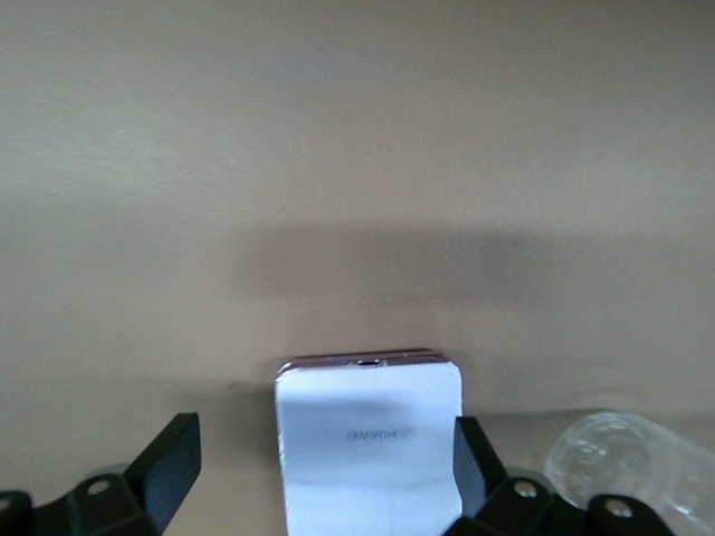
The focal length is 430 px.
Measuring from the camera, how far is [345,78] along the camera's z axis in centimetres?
17.3

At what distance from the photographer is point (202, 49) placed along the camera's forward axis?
0.167 metres

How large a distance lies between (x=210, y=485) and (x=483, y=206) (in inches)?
6.72

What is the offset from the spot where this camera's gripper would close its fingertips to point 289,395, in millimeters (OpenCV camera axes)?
(-18, -9, 10)

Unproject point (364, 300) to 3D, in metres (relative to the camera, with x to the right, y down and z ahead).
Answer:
(0.002, 0.013, 0.185)

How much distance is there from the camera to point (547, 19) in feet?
0.580

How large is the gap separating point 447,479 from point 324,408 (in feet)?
0.204

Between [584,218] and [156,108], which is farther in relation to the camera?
[584,218]

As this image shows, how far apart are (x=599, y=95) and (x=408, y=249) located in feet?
0.344

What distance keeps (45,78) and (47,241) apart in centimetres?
6.2

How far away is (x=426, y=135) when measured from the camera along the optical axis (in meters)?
0.179

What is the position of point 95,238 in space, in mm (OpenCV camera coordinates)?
(-106, -13, 172)

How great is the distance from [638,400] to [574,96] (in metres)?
0.143

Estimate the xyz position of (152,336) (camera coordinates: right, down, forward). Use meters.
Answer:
(-0.086, 0.028, 0.179)

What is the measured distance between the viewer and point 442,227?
18.4 centimetres

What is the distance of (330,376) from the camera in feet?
0.570

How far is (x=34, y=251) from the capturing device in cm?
17.0

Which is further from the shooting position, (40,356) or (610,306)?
(610,306)

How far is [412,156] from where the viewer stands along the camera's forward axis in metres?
0.179

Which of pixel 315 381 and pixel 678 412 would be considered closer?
pixel 315 381

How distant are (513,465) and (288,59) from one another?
0.672 feet

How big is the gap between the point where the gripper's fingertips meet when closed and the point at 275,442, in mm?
41

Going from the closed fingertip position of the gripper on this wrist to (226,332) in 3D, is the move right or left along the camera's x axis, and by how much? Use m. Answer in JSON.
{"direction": "left", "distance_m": 0.046}

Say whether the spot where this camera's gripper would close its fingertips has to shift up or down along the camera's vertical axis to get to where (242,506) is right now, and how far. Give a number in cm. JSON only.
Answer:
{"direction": "down", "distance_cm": 4.7}

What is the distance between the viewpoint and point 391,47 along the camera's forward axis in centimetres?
17.3
